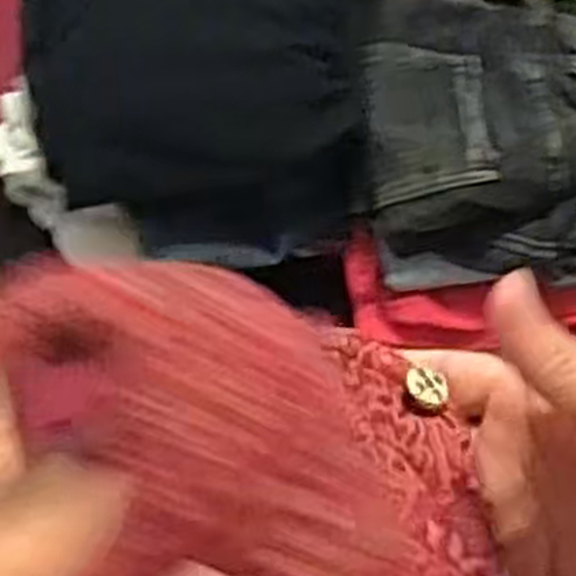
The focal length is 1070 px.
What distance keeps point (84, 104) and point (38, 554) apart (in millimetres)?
544

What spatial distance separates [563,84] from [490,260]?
143 millimetres

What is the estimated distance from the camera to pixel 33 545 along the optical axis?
10.89 inches

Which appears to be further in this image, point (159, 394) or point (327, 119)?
point (327, 119)

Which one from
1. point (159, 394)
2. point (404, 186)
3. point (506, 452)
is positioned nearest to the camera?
point (159, 394)

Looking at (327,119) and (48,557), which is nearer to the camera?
(48,557)

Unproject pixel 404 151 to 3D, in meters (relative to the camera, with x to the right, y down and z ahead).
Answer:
(0.080, -0.094, 0.729)

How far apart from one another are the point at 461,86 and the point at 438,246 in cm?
12.3

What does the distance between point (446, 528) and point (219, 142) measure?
1.568ft

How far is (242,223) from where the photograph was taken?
785 millimetres

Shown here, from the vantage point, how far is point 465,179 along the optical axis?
2.362 feet

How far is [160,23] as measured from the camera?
0.772 metres

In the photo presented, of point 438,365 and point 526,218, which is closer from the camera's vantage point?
point 438,365

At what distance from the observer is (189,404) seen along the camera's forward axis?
266 millimetres

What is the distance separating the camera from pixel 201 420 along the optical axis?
267 mm

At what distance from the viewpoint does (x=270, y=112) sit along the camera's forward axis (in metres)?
0.766

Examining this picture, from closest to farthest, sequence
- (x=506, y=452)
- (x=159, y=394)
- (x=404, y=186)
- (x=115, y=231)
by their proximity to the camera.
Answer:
(x=159, y=394) → (x=506, y=452) → (x=404, y=186) → (x=115, y=231)

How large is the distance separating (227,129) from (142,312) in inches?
20.33

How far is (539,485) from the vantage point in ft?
1.185

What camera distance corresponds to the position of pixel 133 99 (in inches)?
30.45

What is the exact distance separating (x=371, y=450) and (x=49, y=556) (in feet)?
0.396

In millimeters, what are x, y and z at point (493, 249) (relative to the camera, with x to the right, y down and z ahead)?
(143, -27, 739)

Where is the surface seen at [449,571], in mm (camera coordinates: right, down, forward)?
(51, 89, 338)
